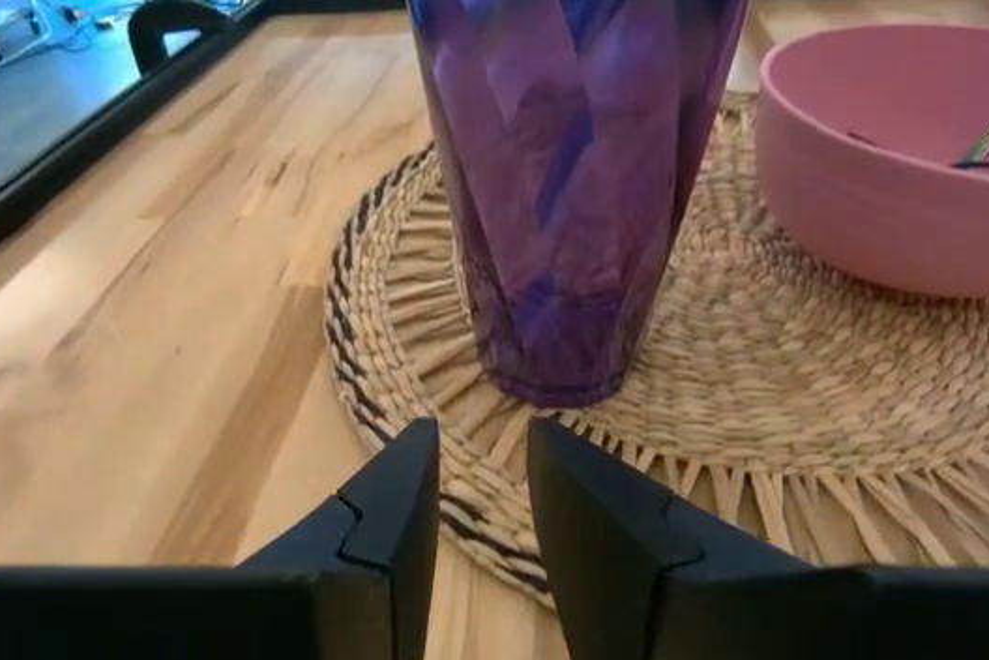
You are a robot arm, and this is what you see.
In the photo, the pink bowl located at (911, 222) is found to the right of the gripper.
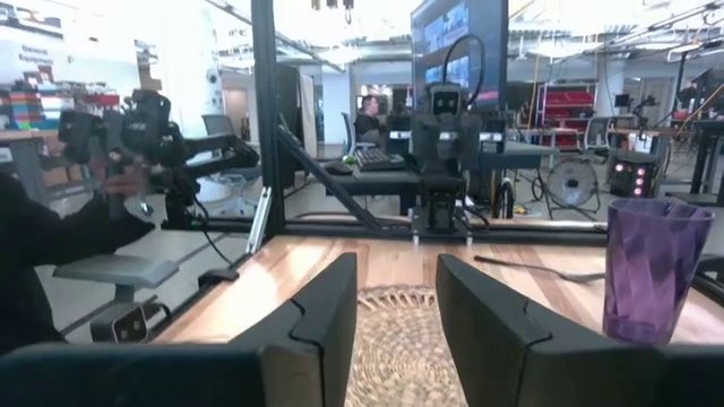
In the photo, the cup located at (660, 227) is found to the right of the gripper.
